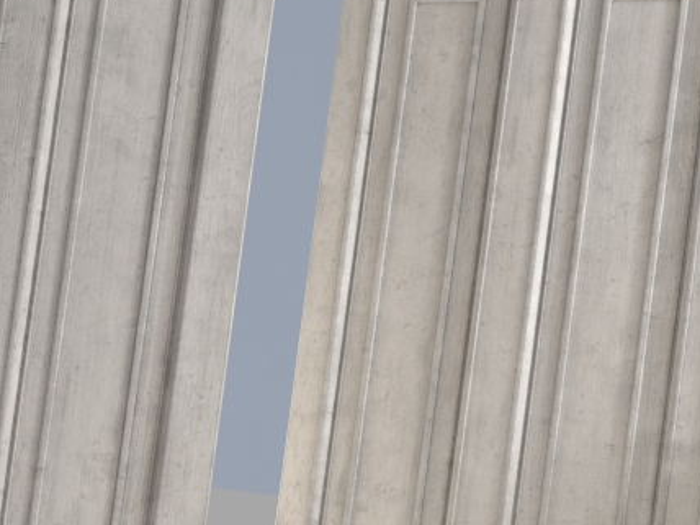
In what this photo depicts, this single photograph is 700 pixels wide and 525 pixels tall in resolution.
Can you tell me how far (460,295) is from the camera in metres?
3.46

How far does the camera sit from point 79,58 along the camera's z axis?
333 cm

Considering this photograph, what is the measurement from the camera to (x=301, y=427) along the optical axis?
11.7ft

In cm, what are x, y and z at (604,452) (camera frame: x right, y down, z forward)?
(58, 43, 325)

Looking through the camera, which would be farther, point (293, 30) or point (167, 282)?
point (293, 30)

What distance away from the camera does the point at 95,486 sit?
319cm

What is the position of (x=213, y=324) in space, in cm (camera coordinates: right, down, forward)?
(-30, 14, 321)

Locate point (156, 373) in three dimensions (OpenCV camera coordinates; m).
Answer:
(-0.43, 0.25, 3.22)

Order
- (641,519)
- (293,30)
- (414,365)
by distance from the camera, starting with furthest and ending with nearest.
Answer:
(293,30) → (414,365) → (641,519)

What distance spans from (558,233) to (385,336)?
490 millimetres

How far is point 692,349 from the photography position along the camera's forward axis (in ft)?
10.4

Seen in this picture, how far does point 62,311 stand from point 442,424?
0.92m

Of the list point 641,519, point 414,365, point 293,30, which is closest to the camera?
point 641,519

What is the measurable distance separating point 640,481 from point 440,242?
2.47ft

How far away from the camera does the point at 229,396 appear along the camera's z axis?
44.7 m

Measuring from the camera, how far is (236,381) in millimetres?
44711

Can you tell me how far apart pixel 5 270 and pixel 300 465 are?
85cm

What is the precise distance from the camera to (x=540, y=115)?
3437 mm

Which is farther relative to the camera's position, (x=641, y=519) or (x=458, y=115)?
(x=458, y=115)

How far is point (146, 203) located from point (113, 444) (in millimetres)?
541

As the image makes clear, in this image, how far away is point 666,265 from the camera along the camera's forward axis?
3.27 meters

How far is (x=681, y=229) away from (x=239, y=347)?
137 ft

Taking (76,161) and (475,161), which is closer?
(76,161)
